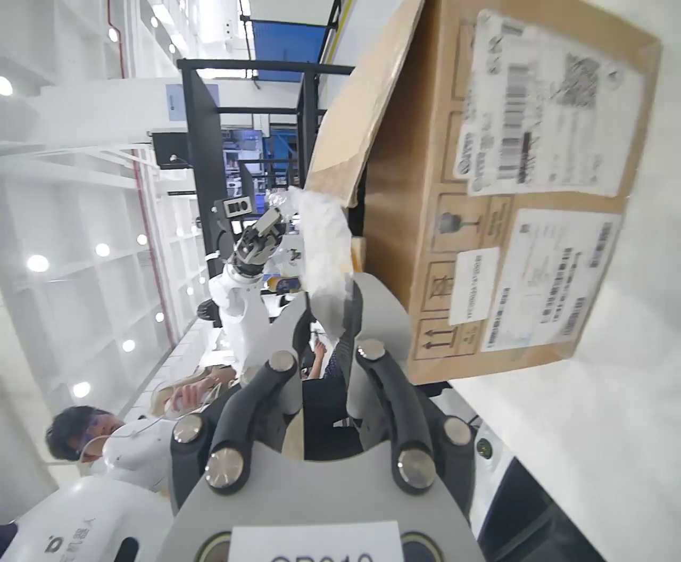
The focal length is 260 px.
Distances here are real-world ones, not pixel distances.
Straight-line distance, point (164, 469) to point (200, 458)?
575 mm
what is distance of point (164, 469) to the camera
461 mm
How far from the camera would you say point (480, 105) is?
121 mm
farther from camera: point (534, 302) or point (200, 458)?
Point (534, 302)
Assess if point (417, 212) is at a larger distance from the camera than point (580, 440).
No
